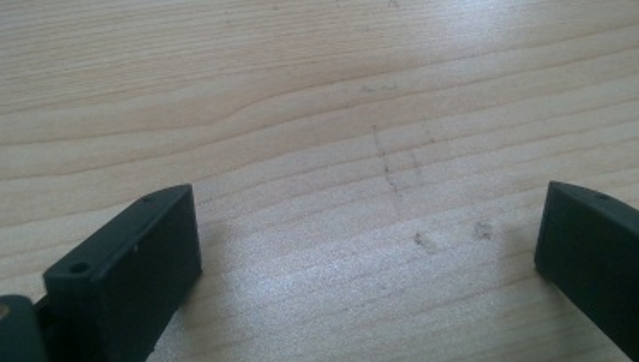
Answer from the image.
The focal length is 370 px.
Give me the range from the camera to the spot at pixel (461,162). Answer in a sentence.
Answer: The depth is 11.5 cm.
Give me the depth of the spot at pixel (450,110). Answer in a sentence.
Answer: I'd estimate 12.4 cm.
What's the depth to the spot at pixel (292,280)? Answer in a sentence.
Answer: It's roughly 10.1 cm from the lens.
